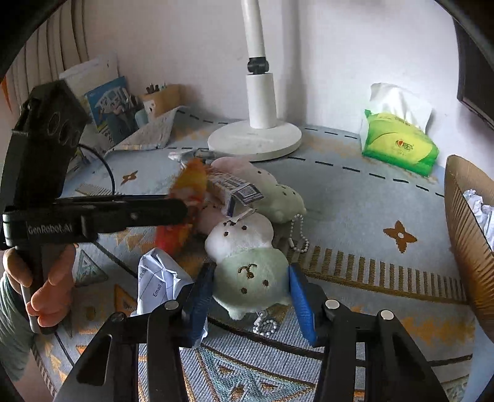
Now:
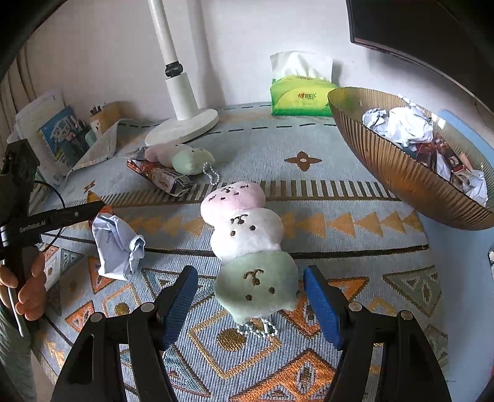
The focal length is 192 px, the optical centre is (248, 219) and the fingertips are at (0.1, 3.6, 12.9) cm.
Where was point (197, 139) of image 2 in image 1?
[277, 162]
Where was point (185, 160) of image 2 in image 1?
[273, 202]
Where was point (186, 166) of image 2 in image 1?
[275, 212]
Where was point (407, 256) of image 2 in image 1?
[444, 368]
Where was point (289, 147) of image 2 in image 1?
[386, 210]
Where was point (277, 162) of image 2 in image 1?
[375, 231]
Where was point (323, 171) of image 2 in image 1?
[419, 257]
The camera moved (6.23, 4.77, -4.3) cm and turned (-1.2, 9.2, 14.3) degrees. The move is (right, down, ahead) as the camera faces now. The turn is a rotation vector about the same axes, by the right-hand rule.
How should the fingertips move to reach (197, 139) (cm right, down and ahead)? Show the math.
Match in image 1: (277, 162)
Lens distortion: too large to triangulate
Estimated depth ≈ 29.3 cm
Right of the camera ≈ -8.6 cm
Down from the camera ≈ -13.2 cm
From the fingertips = (right, down, depth) − fingertips = (-8.6, -13.2, 29.3) − (0.1, 3.6, 12.9) = (-8.7, -16.8, 16.4) cm
Is that point where the fingertips would close? no
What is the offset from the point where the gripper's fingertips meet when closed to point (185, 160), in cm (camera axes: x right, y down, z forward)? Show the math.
Match in image 1: (273, 202)
Lens distortion: too large to triangulate
Estimated depth ≈ 20.0 cm
Right of the camera ≈ -7.1 cm
Down from the camera ≈ -6.6 cm
From the fingertips = (right, down, depth) − fingertips = (-7.1, -6.6, 20.0) − (0.1, 3.6, 12.9) = (-7.2, -10.2, 7.1) cm
Is that point where the fingertips would close? no
